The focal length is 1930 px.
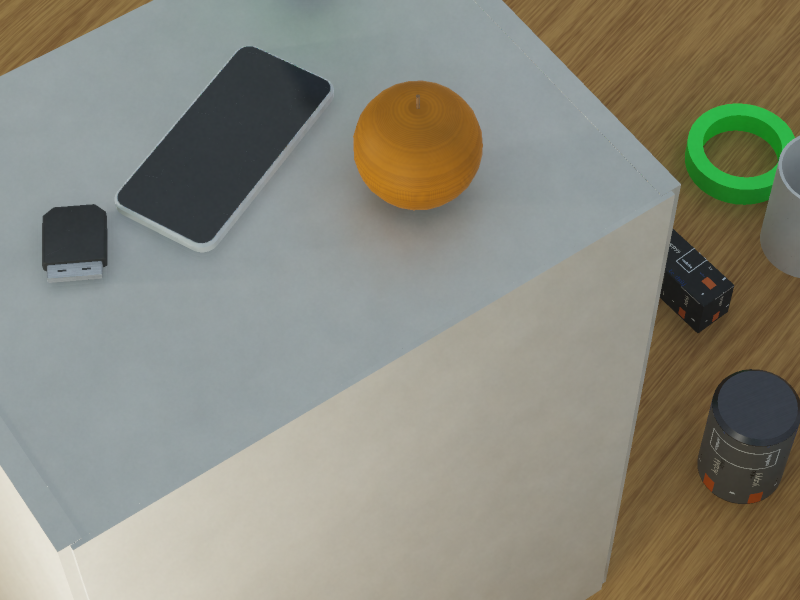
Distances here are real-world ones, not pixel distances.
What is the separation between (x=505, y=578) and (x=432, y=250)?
40.9 centimetres

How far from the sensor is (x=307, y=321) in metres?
1.119

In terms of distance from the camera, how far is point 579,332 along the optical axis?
4.032ft

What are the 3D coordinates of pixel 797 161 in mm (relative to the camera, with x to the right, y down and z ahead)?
(367, -128, 1784)

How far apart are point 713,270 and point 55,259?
2.587ft

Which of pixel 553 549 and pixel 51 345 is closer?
pixel 51 345

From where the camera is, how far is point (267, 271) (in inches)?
44.82

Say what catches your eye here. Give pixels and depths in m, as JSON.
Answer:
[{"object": "can", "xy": [748, 436], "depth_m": 1.584}]

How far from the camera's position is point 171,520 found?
42.57 inches

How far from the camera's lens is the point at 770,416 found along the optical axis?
159.4 cm

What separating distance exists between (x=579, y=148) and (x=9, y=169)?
0.349 m

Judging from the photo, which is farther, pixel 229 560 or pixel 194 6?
pixel 194 6

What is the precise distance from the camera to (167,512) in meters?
1.072

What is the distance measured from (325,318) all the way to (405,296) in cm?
4.9

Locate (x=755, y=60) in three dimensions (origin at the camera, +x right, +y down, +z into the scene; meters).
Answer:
(0.358, -0.242, 1.951)

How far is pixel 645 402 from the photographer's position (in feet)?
5.677

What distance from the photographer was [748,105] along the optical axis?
188.8cm

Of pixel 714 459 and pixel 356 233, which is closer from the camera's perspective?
pixel 356 233
